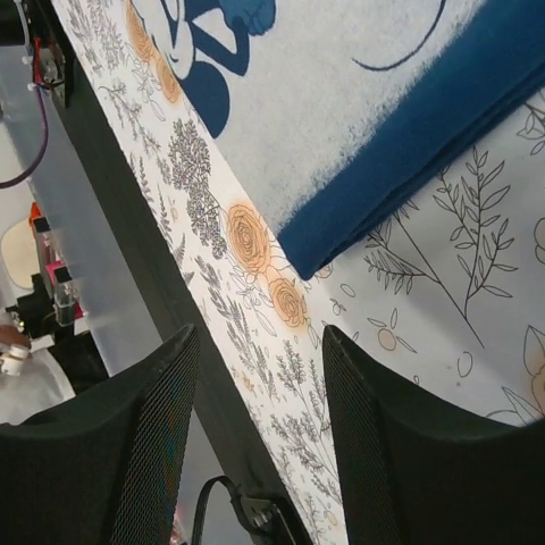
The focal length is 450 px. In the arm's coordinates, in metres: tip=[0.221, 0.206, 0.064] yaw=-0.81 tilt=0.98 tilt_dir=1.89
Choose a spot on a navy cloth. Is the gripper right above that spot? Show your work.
Navy cloth: at (517, 42)
Going straight down, the gripper lands at: (367, 287)
Offset right in the picture ≈ 0.047 m
Offset up in the picture ≈ 0.087 m
Picture right, in the arm's axes = (cos(yaw), sin(yaw)) = (cos(-0.81), sin(-0.81)) = (0.689, -0.724)
Picture up, in the arm's axes = (-sin(yaw), cos(yaw)) = (0.724, 0.689)
Move = offset right * picture right + offset up * picture up = 0.047 * (0.689, -0.724) + 0.087 * (0.724, 0.689) = (0.095, 0.026) m
New position = tip + move = (0.221, 0.206) + (0.095, 0.026) = (0.316, 0.232) m
Distance to move = sqrt(0.095^2 + 0.026^2) = 0.098 m
Lined up (within 0.02 m)? 0.098 >= 0.02, so no
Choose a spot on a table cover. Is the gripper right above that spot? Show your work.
Table cover: at (486, 292)
Going straight down, the gripper lands at: (367, 287)
Offset right in the picture ≈ 0.045 m
Offset up in the picture ≈ 0.020 m
Picture right, in the arm's axes = (cos(yaw), sin(yaw)) = (cos(-0.81), sin(-0.81)) = (0.689, -0.724)
Picture up, in the arm's axes = (-sin(yaw), cos(yaw)) = (0.724, 0.689)
Move = offset right * picture right + offset up * picture up = 0.045 * (0.689, -0.724) + 0.020 * (0.724, 0.689) = (0.045, -0.019) m
New position = tip + move = (0.221, 0.206) + (0.045, -0.019) = (0.266, 0.187) m
Distance to move = sqrt(0.045^2 + (-0.019)^2) = 0.049 m
Lined up (within 0.02 m)? 0.049 >= 0.02, so no
